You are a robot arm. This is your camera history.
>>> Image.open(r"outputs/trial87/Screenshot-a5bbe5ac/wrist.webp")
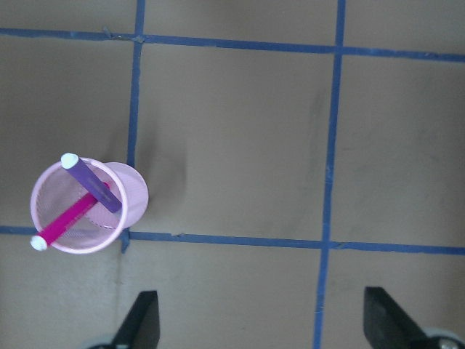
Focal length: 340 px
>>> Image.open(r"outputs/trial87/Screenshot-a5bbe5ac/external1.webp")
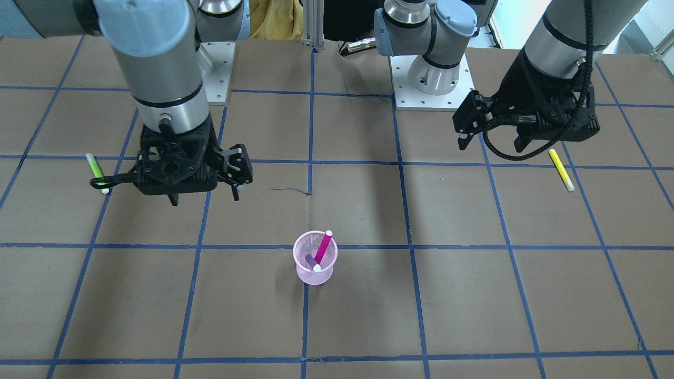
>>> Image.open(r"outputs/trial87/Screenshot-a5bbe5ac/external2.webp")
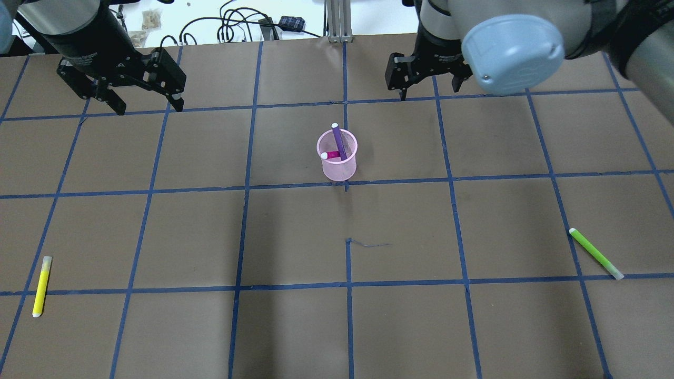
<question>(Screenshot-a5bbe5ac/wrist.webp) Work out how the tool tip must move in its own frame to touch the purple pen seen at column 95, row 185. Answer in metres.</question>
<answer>For the tool tip to get to the purple pen seen at column 95, row 185, move it 0.145 m left, 0.031 m up and 0.164 m forward.</answer>
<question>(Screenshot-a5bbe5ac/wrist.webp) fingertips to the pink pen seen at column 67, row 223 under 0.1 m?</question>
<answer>Nope.</answer>
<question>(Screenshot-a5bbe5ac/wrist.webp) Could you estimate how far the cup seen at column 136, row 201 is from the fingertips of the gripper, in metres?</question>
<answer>Distance from the claw tips to the cup seen at column 136, row 201 is estimated at 0.228 m.</answer>
